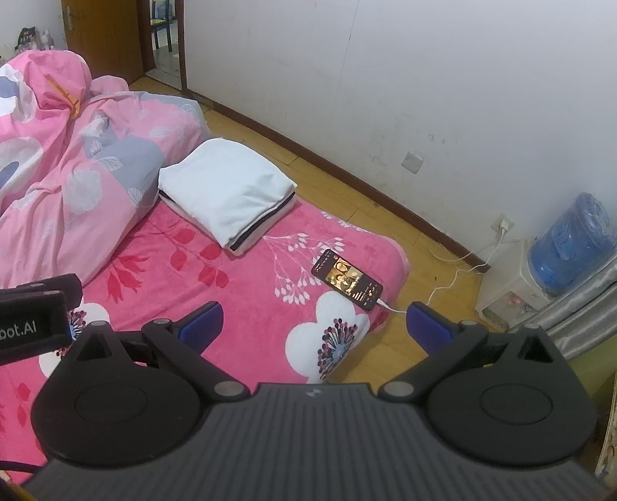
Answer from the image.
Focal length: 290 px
Please tell me the depth of pixel column 157, row 344 as seen from the camera.
A) 7.4 centimeters
B) 4.2 centimeters
C) 22.7 centimeters
D) 13.0 centimeters
A) 7.4 centimeters
From this vantage point, how far off is pixel column 378, row 73?
A) 99.8 centimeters
B) 54.7 centimeters
A) 99.8 centimeters
What distance separates pixel column 440, row 184 from the camera?
A) 117.9 centimeters
B) 82.7 centimeters
A) 117.9 centimeters
Could you estimate how far pixel column 199, row 138 is from the camera?
A) 42.6 centimeters
B) 77.7 centimeters
C) 141.7 centimeters
B) 77.7 centimeters
Which sits further from the lens, pixel column 325, row 236 or pixel column 414, row 88?
A) pixel column 414, row 88
B) pixel column 325, row 236
A) pixel column 414, row 88
What's the camera's distance to pixel column 400, row 242?
A) 24.3 centimeters
B) 42.8 centimeters
C) 75.5 centimeters
D) 133.2 centimeters
D) 133.2 centimeters
Distance of pixel column 378, row 73 relative to pixel column 414, row 88?
A) 7.2 centimeters
B) 75.9 centimeters
C) 15.8 centimeters
D) 34.7 centimeters
C) 15.8 centimeters
Length of the straight line joining pixel column 400, row 242 and pixel column 157, row 344?
A) 133.9 centimeters
B) 291.2 centimeters
A) 133.9 centimeters
